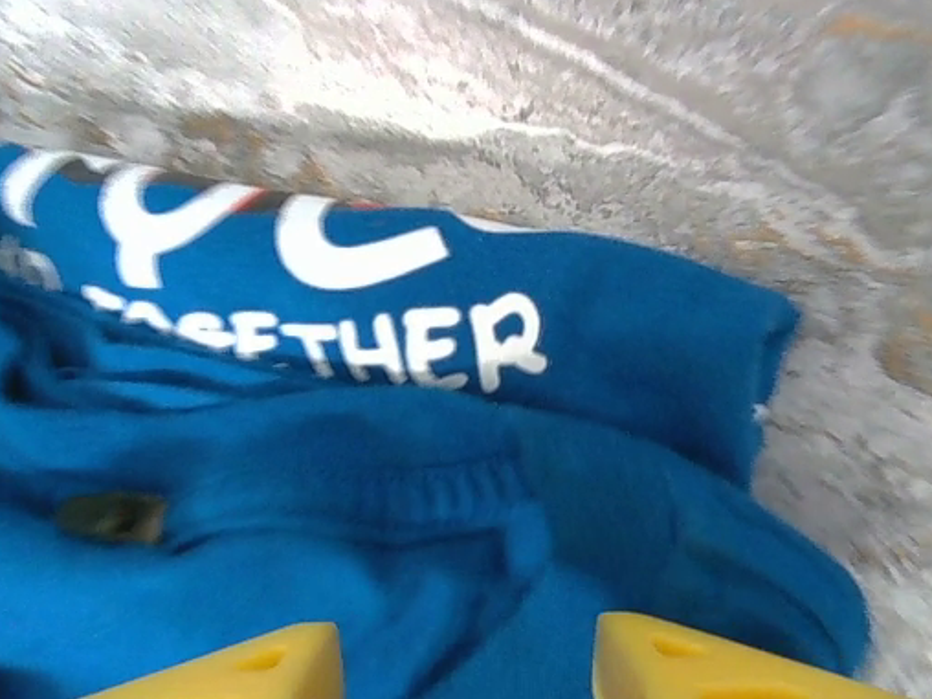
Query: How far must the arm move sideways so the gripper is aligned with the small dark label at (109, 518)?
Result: 6.3 centimeters left.
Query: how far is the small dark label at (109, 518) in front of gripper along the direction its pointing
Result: 3.4 centimeters.
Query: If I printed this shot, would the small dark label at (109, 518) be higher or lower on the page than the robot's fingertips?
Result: Higher.
